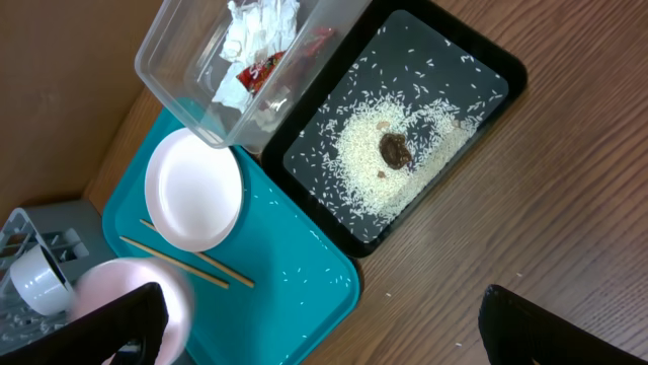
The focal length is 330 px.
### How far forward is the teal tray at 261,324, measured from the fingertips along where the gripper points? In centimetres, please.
about 27.5 cm

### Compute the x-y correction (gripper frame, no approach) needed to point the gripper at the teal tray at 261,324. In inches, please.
left: 3.5 in, then down: 12.5 in

